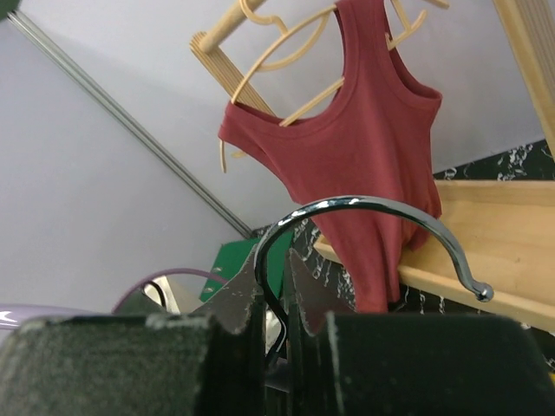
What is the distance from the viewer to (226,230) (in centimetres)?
123.3

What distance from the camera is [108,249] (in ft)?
3.037

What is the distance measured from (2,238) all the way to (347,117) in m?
0.802

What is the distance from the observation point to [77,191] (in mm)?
902

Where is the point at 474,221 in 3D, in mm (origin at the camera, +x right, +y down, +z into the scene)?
(379, 19, 659)

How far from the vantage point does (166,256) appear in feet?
3.420

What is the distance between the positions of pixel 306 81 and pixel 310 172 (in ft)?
0.992

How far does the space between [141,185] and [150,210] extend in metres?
0.079

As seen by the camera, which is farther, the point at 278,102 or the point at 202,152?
the point at 202,152

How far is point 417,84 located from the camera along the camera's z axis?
554 millimetres

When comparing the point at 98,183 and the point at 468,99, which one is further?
the point at 98,183

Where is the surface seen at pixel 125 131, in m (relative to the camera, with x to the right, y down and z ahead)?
(-0.479, -0.248, 1.039)

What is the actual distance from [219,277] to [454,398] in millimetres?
1031

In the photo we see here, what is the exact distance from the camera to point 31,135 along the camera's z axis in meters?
0.855

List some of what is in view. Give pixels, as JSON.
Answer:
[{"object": "bare chrome wire hanger hook", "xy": [365, 202]}]

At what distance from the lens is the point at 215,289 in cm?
102.8

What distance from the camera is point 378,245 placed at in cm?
62.6

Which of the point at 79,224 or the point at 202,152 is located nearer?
the point at 79,224
